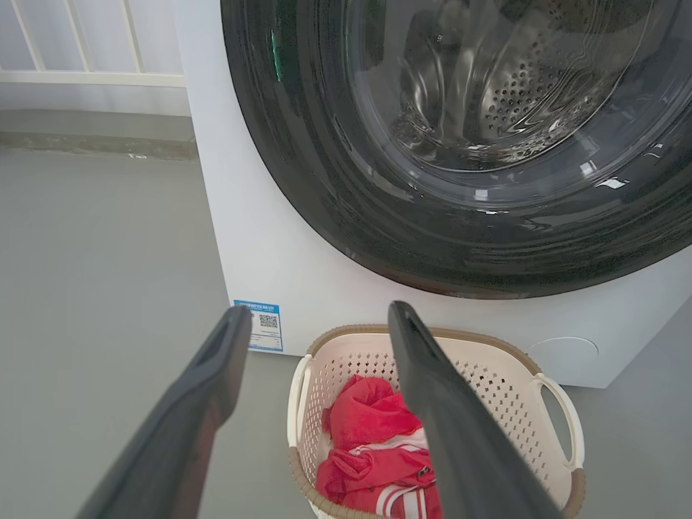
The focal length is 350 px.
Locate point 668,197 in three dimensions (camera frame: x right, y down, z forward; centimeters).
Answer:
(27.6, -5.3, 30.7)

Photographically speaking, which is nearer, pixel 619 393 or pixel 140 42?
pixel 619 393

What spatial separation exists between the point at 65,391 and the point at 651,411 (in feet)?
2.86

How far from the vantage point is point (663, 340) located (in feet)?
2.12

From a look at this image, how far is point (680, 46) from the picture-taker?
0.881ft

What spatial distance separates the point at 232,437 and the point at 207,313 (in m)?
0.23

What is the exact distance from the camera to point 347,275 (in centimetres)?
43.4

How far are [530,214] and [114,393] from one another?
590mm

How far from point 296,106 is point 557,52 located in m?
0.23

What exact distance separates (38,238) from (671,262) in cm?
112.1

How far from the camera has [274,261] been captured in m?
0.43

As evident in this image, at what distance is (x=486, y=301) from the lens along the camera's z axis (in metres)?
0.45

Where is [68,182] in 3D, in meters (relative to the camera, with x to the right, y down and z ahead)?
(-0.797, -0.222, 0.965)

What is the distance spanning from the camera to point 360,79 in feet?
1.00

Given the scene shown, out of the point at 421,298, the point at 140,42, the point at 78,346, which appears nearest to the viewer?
the point at 421,298

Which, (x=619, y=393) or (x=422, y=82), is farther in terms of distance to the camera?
(x=619, y=393)

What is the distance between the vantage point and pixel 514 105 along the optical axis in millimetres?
338

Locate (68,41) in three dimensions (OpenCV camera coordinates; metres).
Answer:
(-0.806, -0.636, 0.949)

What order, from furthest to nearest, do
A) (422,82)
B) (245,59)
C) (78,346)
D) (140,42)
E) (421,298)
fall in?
(140,42) > (78,346) > (421,298) > (422,82) > (245,59)

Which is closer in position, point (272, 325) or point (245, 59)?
point (245, 59)

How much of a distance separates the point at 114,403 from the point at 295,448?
31.9cm

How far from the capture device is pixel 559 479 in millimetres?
350

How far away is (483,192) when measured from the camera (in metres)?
0.38
